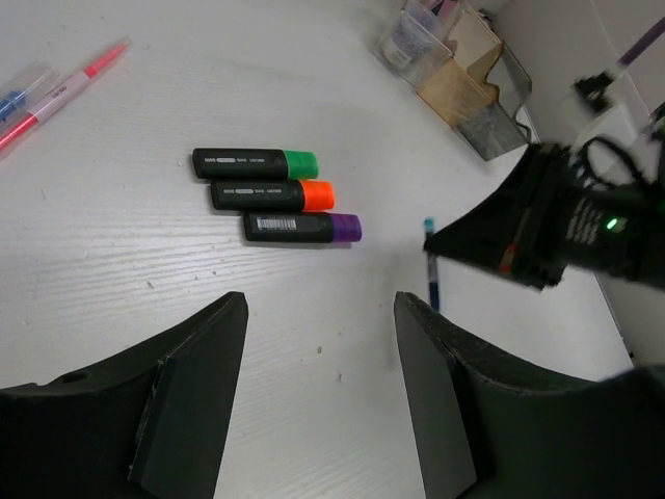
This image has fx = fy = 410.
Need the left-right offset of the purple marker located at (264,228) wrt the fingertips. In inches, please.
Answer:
left 1.9 in
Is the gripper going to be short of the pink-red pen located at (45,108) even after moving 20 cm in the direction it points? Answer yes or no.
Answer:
no
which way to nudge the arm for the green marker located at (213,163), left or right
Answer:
left
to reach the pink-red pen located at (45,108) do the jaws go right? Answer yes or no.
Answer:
no
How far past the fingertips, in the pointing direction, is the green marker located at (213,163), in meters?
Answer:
roughly 0.159 m
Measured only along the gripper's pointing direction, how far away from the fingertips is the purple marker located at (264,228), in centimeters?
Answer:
roughly 12.7 cm
